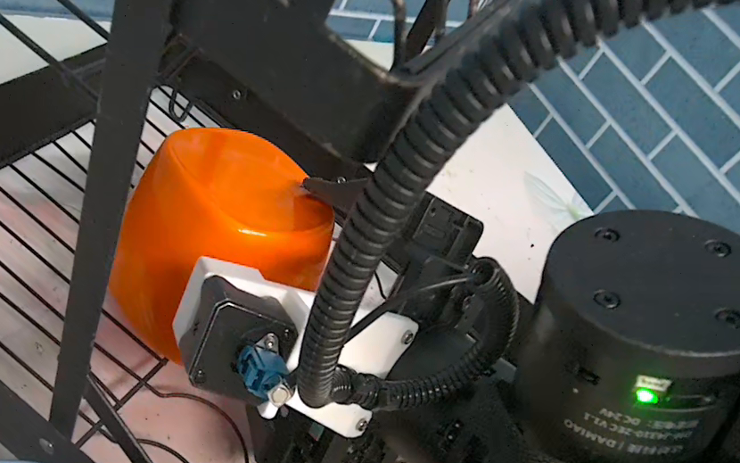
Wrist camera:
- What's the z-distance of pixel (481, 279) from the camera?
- 22.6 cm
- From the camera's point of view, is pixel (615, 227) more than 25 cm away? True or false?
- False
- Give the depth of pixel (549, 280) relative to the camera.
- 15.8 cm
